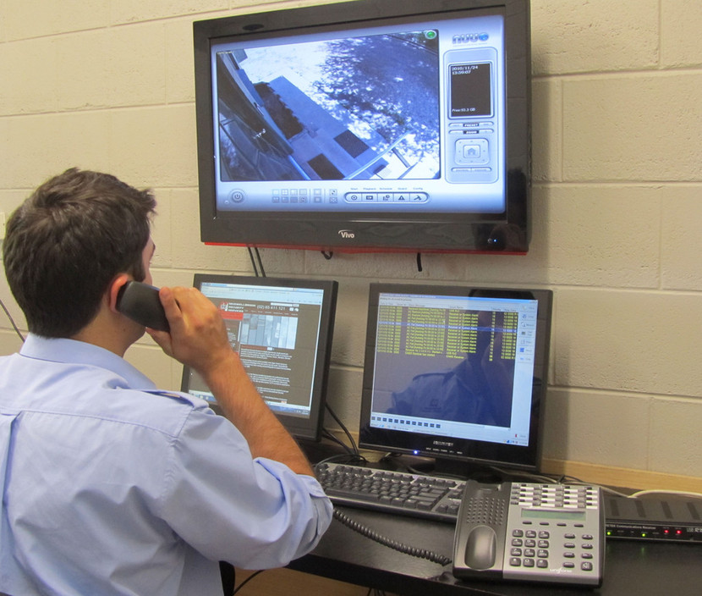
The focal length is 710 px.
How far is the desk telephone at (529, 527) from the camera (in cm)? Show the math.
Edge pixels: (455, 526), (605, 537)
True size across the view ≈ 24.0 cm
Size in pixels = sqrt((605 - 455)^2 + (537 - 526)^2) = 150 px
Depth = focal length * true size / size in pixels = 710 * 24.0 / 150 = 113.6 cm
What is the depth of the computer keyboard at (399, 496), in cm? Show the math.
Edge pixels: (317, 478), (461, 501)
True size across the view ≈ 29.1 cm
Size in pixels = sqrt((461 - 317)^2 + (501 - 478)^2) = 146 px
Depth = focal length * true size / size in pixels = 710 * 29.1 / 146 = 141.5 cm
